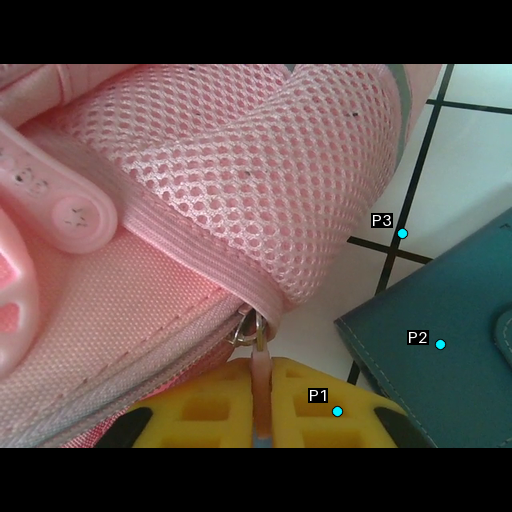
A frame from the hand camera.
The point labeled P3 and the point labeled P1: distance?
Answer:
11.6cm
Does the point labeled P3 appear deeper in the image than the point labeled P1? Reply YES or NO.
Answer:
YES
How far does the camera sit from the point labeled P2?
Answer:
12.8cm
